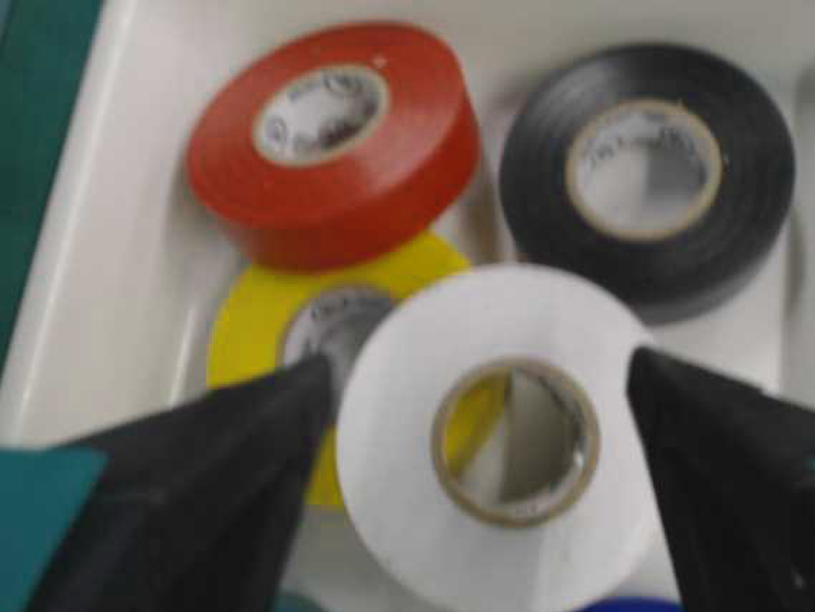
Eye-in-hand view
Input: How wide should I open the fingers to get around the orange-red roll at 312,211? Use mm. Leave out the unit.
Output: 68
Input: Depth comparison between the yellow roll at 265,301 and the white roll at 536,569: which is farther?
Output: yellow roll
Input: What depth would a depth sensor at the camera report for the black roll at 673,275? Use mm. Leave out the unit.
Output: 210
